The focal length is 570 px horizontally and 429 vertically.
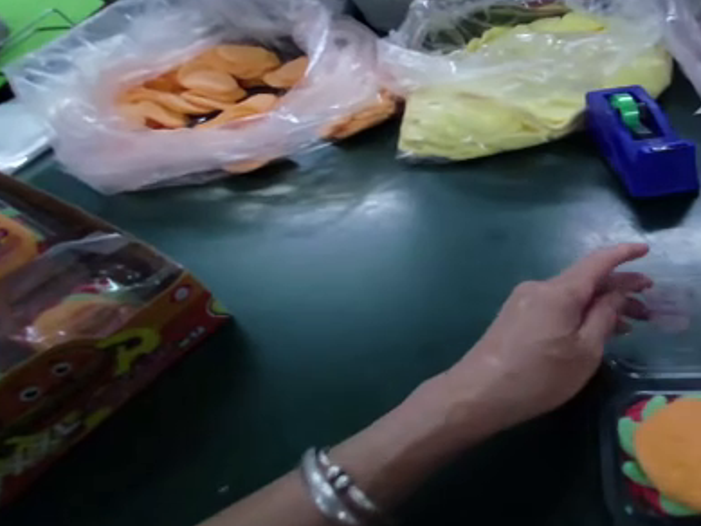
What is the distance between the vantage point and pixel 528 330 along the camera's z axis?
0.931 feet

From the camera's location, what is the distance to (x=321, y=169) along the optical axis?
659mm

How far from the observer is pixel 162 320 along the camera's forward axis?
0.44 m

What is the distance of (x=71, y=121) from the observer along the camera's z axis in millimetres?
637

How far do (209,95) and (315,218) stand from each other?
0.29 meters

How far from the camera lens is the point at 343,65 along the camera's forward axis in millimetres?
622

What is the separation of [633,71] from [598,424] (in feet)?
1.52

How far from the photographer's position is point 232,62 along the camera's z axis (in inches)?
31.93

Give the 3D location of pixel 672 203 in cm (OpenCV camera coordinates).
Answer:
(27.6, -6.1, 44.8)

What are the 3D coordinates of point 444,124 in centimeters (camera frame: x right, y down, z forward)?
(8.9, -18.1, 55.8)

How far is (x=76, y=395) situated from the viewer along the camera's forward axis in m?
0.42

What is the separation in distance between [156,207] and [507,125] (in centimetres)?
39.4

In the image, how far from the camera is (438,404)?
285mm

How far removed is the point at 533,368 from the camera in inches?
10.96

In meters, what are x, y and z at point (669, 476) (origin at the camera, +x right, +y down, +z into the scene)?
(0.145, 0.131, 0.266)
